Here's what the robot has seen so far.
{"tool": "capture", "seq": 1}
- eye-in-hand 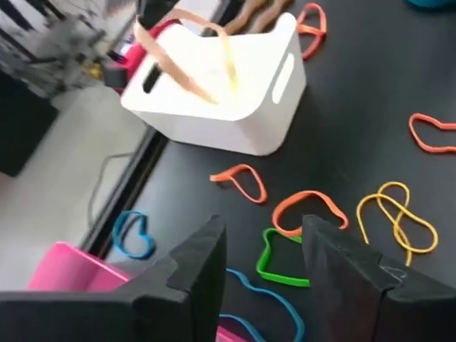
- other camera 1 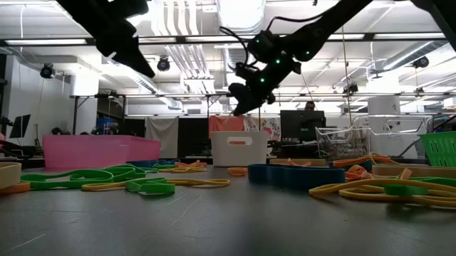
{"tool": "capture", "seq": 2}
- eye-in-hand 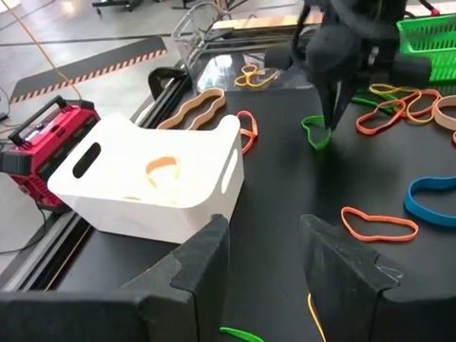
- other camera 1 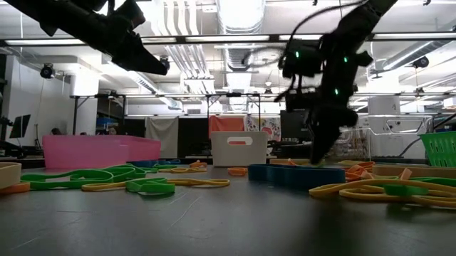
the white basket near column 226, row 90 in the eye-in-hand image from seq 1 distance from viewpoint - 42 centimeters.
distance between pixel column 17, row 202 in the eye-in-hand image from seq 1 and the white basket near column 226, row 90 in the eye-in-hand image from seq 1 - 226 centimeters.
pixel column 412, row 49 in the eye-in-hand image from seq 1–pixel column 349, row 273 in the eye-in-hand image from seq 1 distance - 35 centimeters.
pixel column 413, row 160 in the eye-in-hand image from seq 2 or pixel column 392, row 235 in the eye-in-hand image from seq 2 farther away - Pixel column 413, row 160 in the eye-in-hand image from seq 2.
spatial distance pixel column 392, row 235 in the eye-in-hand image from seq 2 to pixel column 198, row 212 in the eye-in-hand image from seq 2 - 19 centimeters.
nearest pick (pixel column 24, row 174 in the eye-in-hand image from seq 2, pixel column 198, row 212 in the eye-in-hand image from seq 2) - Pixel column 198, row 212 in the eye-in-hand image from seq 2.
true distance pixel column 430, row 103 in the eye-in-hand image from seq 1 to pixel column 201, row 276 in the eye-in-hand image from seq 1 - 31 centimeters.
